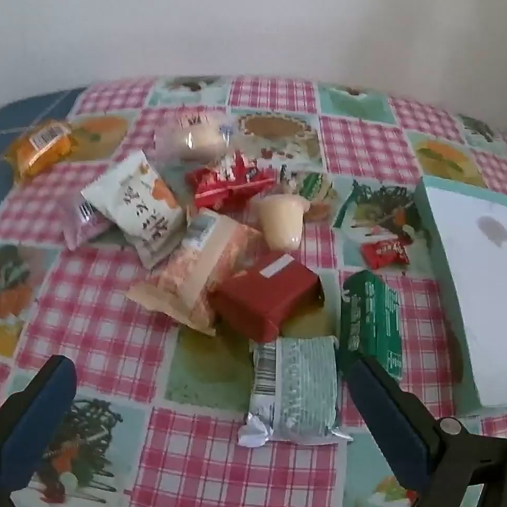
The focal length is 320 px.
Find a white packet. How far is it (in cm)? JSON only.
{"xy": [130, 193], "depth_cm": 25.4}
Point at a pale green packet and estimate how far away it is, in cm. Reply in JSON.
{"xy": [295, 394], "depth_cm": 16.3}
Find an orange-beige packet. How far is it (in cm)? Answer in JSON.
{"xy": [214, 243], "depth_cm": 22.2}
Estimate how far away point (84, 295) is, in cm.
25.4
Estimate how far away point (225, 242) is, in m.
0.224
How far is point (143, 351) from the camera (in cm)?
21.9
